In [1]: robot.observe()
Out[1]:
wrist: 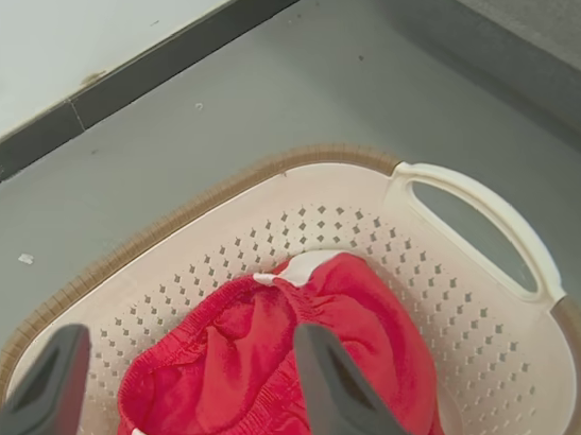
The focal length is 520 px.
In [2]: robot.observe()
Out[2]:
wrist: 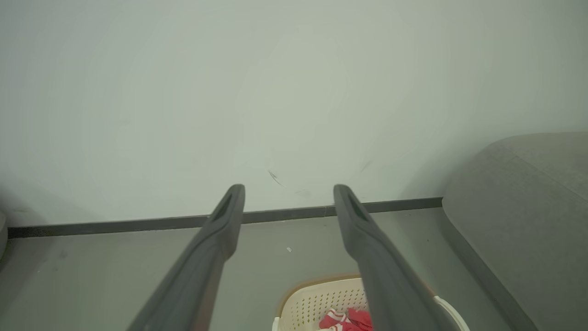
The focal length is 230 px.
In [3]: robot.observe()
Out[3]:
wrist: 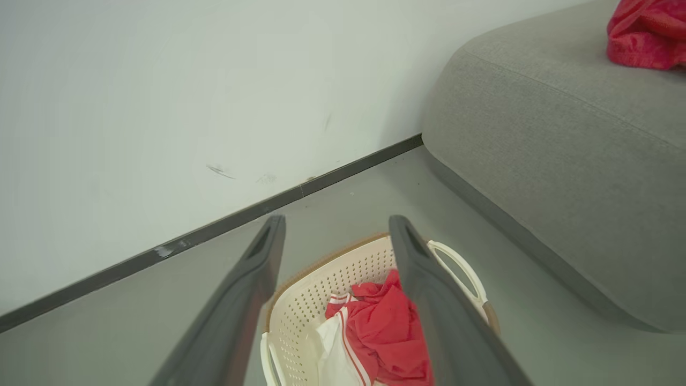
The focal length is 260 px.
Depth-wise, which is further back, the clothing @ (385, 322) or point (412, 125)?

Point (412, 125).

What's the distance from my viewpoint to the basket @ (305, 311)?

17.7 inches.

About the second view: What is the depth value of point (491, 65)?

18.9 inches.

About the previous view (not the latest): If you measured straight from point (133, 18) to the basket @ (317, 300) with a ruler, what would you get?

23.9 inches.

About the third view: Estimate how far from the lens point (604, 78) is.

13.1 inches.

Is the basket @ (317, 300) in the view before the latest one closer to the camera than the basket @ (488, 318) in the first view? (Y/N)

N.

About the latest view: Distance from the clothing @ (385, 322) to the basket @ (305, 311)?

5.4 inches.

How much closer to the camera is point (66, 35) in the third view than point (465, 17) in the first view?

7.8 inches.

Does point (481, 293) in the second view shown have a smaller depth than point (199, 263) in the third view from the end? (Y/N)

N.

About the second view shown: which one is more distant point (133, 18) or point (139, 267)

Point (139, 267).

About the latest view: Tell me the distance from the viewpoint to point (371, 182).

29.0 inches.

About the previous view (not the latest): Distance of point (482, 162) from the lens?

19.5 inches.

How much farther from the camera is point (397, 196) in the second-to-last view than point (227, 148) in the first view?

6.7 inches.

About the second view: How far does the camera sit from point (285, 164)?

23.2 inches.

